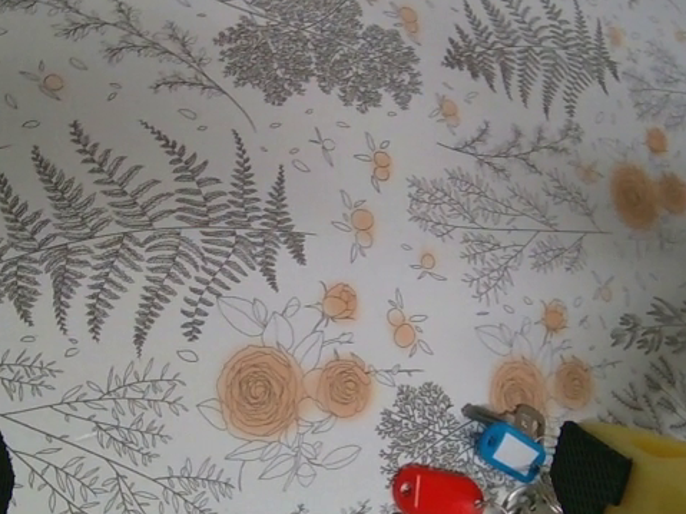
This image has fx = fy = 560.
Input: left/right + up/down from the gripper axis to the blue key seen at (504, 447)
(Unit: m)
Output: Right by 0.113 m, then down by 0.135 m.
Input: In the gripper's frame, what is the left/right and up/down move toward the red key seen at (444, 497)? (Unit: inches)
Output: Right by 3.1 in, then down by 5.8 in.
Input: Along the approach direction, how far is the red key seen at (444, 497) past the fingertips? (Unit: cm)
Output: 11.4 cm.
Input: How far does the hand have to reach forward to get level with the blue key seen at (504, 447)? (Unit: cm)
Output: 13.4 cm.
